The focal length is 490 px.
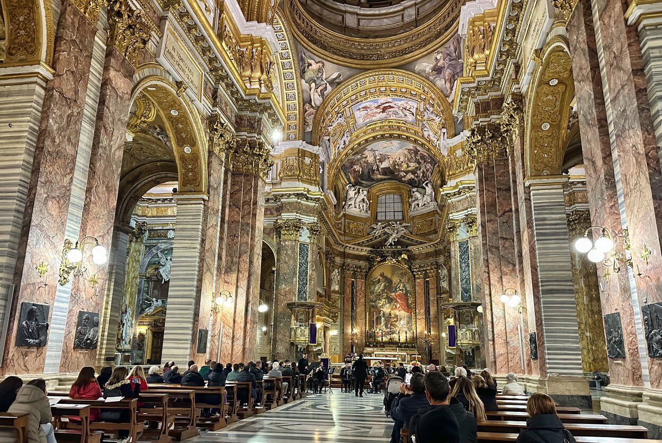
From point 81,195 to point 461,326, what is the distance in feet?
63.1

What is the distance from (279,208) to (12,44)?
18297 millimetres

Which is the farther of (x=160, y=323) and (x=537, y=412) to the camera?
(x=160, y=323)

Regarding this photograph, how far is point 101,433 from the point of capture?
249 inches

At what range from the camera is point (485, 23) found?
15.5m

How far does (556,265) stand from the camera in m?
11.5

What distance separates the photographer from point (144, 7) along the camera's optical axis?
442 inches

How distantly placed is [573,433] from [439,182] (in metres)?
29.3

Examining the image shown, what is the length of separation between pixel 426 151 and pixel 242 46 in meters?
19.3

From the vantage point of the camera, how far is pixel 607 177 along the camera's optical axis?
7.29 metres

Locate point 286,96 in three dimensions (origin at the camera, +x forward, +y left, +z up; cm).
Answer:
(2619, 235, 666)

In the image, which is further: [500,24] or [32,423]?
[500,24]

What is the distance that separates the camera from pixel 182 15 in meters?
12.6

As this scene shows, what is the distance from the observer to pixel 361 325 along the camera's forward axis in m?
34.9

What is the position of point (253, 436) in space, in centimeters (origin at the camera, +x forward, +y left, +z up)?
(843, 132, -368)

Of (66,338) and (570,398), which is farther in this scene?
(570,398)

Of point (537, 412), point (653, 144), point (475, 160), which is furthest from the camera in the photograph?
point (475, 160)

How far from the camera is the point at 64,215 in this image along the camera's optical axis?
8.02m

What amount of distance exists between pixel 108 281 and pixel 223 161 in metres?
7.50

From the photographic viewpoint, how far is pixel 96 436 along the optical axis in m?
5.96

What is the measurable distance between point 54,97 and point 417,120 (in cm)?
2551

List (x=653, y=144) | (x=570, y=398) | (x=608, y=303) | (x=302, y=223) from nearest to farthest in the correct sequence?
(x=653, y=144)
(x=608, y=303)
(x=570, y=398)
(x=302, y=223)

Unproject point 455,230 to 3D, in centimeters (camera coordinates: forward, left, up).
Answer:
(2598, -656, -47)
